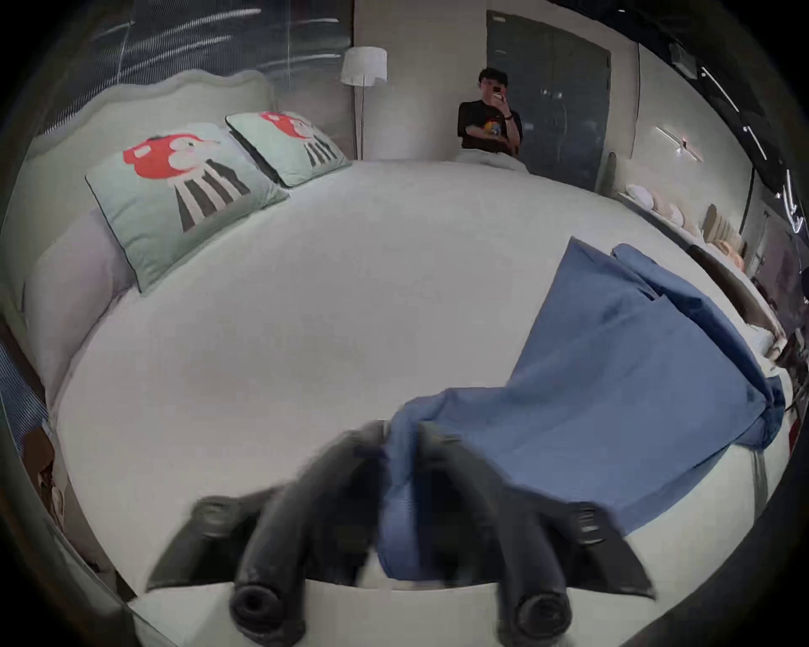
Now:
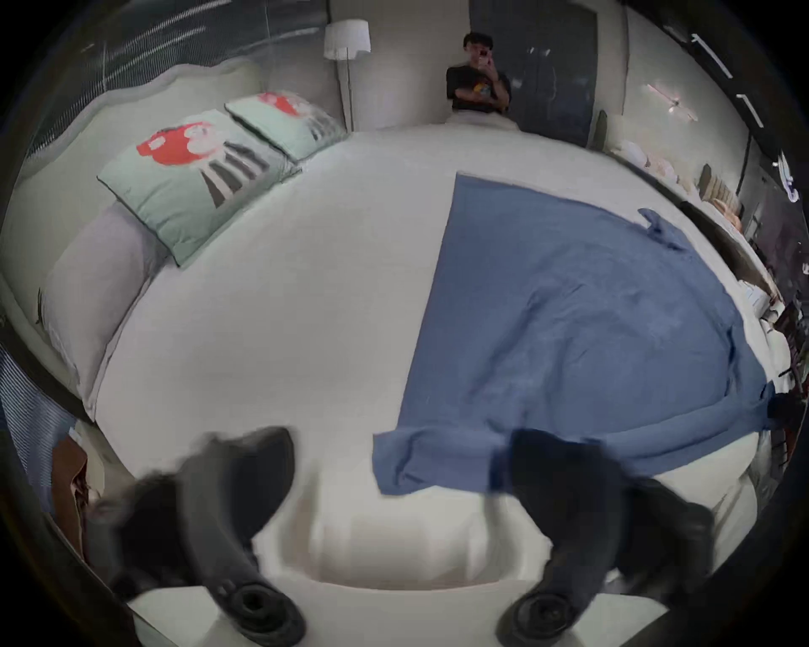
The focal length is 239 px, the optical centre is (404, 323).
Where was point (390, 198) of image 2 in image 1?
[362, 242]
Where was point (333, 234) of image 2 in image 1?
[279, 286]
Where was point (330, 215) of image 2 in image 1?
[287, 259]
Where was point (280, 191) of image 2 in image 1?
[258, 220]
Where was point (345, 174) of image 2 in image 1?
[327, 207]
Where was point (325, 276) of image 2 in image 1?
[251, 347]
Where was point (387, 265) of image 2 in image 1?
[324, 345]
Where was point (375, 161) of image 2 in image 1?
[364, 195]
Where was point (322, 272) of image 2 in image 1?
[250, 341]
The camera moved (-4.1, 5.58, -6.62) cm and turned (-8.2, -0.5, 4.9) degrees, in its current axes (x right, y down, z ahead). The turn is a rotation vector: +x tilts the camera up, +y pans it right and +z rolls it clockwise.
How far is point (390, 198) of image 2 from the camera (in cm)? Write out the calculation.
Same point in image 1: (362, 242)
Lens distortion: too large to triangulate
Estimated depth ≈ 34.3 cm
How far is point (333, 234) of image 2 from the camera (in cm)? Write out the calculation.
Same point in image 1: (279, 286)
Lens distortion: too large to triangulate
Estimated depth ≈ 29.0 cm
